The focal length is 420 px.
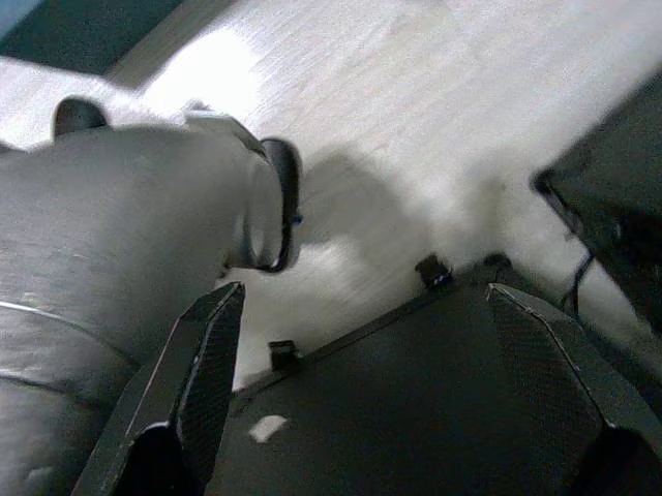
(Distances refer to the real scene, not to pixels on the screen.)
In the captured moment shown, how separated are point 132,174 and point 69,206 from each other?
2.7 cm

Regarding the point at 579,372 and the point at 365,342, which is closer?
the point at 579,372

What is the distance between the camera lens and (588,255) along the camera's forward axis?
2.022 feet

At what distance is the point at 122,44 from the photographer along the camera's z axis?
0.518 m

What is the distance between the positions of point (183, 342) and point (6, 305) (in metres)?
0.049

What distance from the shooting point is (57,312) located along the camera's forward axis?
100 mm

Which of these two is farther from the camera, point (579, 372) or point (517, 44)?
point (517, 44)

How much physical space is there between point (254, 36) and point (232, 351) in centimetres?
54.9

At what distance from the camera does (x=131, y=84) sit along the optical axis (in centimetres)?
55.0

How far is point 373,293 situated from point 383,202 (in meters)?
0.139

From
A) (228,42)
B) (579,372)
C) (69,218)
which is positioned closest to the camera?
(579,372)

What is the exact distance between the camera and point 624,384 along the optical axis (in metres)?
0.071

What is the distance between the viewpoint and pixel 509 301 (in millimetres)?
96

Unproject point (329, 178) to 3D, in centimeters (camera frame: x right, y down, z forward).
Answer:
(-0.2, -9.4, 60.0)

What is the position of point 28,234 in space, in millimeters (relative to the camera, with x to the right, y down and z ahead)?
(-79, -3, 109)

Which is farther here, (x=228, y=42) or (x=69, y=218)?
(x=228, y=42)

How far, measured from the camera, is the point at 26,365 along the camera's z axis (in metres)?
0.092

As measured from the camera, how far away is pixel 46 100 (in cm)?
55.6

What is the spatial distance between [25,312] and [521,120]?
0.625 meters

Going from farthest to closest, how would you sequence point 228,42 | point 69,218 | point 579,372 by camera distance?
point 228,42
point 69,218
point 579,372

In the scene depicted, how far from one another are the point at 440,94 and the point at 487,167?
0.407 feet

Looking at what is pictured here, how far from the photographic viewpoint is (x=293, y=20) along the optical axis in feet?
1.816

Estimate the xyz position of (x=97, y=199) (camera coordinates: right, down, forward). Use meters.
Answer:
(-0.071, -0.013, 0.126)
